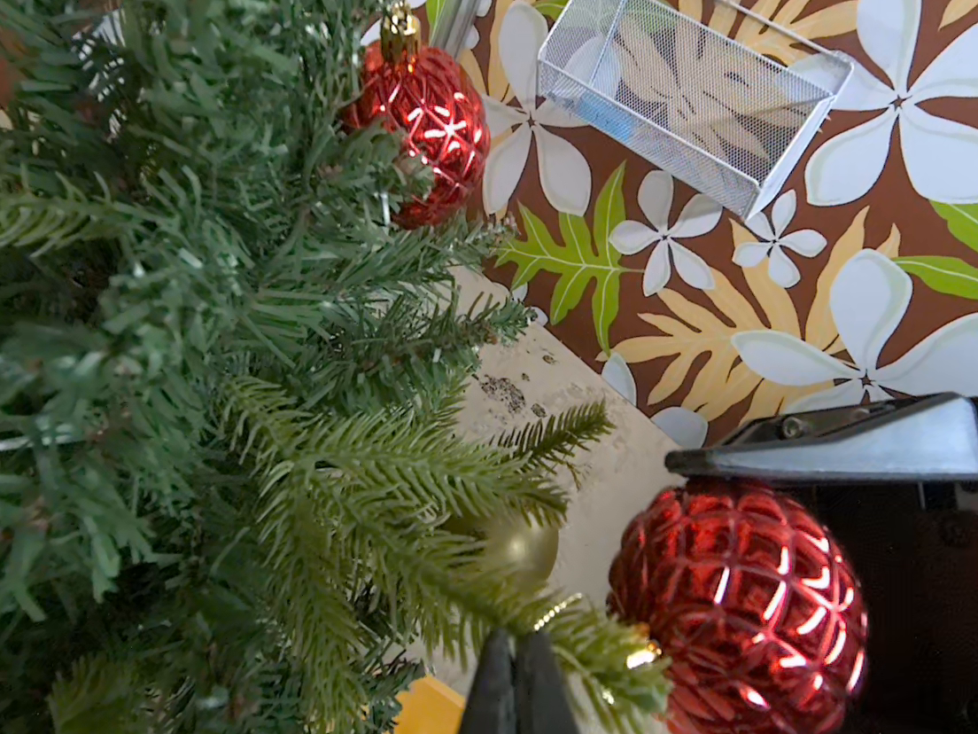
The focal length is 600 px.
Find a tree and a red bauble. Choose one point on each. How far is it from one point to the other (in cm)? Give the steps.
Tree: pixel (177, 235), depth ~ 11.8 cm
Red bauble: pixel (733, 574), depth ~ 11.6 cm
Offset in the image plane ~ 12.6 cm
Depth offset = 11.8 - 11.6 = 0.2 cm
Straight-line distance = sqrt(offset in the image plane**2 + depth offset**2) = sqrt(12.6**2 + 0.2**2) = 12.6 cm
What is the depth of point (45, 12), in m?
0.131
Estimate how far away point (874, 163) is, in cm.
60.4
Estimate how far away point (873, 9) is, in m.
0.570
